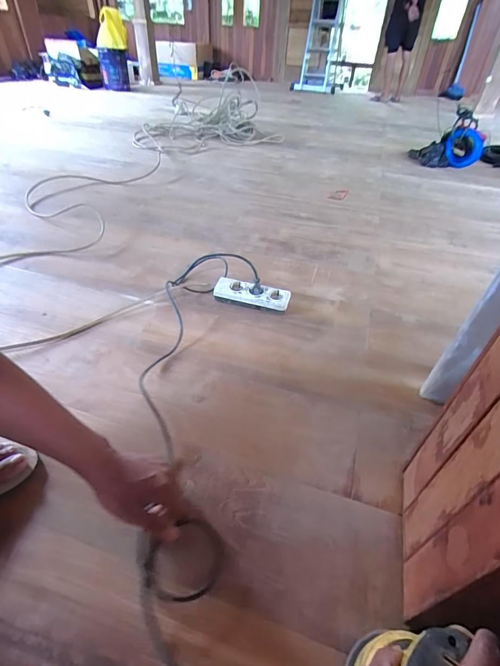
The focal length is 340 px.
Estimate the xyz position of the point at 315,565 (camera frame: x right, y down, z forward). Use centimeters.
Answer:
(8.7, 30.9, 45.3)

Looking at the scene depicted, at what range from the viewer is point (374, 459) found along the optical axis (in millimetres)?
570

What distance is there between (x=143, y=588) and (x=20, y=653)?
13.6 cm

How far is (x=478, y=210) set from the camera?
1.359 metres

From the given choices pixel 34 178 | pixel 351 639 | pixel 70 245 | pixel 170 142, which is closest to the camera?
pixel 351 639

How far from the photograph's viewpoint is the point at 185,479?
53.4 centimetres

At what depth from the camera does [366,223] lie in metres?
1.277

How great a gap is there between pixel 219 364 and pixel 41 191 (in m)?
1.156

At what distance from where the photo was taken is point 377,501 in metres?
0.519

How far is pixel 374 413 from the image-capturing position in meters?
0.640

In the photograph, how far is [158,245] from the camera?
1091 millimetres

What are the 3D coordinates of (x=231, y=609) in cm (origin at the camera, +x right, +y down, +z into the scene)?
(-2.2, 33.7, 41.5)

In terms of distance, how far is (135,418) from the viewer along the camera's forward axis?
2.017 feet

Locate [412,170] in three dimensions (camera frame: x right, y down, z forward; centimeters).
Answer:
(83.8, -83.8, 175.7)

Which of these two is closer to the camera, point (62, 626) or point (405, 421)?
point (62, 626)

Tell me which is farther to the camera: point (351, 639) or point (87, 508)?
point (87, 508)

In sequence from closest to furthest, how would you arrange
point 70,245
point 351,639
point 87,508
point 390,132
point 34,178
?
point 351,639 < point 87,508 < point 70,245 < point 34,178 < point 390,132

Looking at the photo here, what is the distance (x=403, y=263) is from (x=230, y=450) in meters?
0.812

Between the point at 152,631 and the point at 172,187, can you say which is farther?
the point at 172,187

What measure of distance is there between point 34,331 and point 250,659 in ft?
2.358

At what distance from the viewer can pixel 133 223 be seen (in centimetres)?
119.3

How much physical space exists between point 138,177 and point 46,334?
3.238 ft

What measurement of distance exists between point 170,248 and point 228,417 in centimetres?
65.2
